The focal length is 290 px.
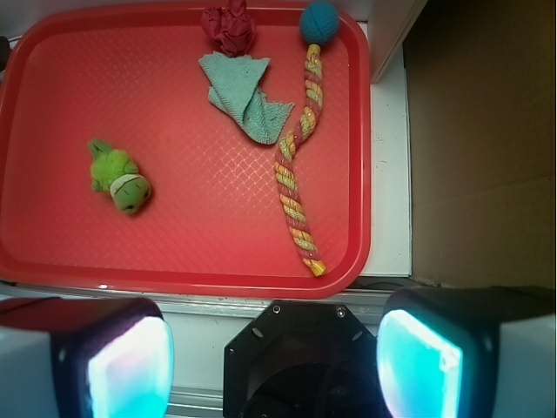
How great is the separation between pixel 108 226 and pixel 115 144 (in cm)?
8.4

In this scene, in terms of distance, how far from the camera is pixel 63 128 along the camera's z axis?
0.950ft

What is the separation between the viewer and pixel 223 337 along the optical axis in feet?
0.899

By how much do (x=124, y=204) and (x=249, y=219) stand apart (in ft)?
0.373

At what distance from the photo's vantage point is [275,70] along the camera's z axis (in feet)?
0.941

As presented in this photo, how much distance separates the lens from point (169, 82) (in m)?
0.292

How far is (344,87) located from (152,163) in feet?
0.675

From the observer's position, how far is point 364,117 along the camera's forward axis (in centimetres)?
26.8

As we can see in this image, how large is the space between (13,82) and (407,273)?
47.1 cm

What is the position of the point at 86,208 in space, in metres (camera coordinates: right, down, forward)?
(-0.179, -0.005, 0.282)

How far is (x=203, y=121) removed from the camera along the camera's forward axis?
28.8cm

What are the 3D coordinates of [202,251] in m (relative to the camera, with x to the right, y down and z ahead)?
(-0.060, 0.036, 0.276)

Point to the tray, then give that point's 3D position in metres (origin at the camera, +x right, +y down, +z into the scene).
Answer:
[175,279], at (-0.083, 0.061, 0.265)

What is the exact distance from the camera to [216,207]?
28.0cm

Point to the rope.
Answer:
(285, 174)

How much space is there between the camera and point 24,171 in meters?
0.286
